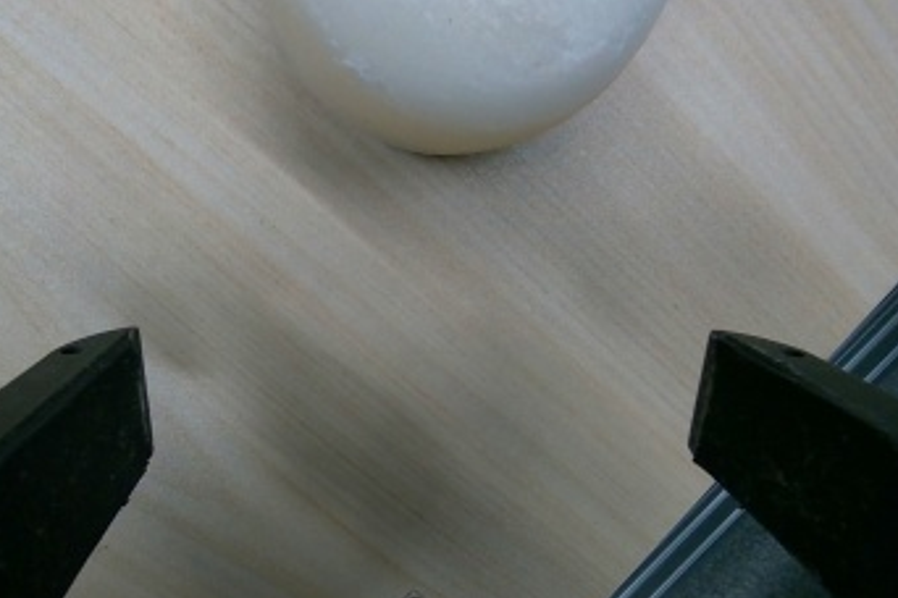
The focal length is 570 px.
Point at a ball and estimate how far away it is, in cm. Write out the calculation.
Pixel: (468, 66)
Edge pixels: (300, 76), (615, 76)
Apparent size = 615 - 300 = 315 px
Physical size ≈ 4.9 cm
Distance from the camera = focal length × physical size / apparent size = 570 × 4.9 / 315 = 8.9 cm
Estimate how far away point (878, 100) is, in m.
0.128
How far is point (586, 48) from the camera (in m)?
0.083
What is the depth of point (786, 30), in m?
0.123
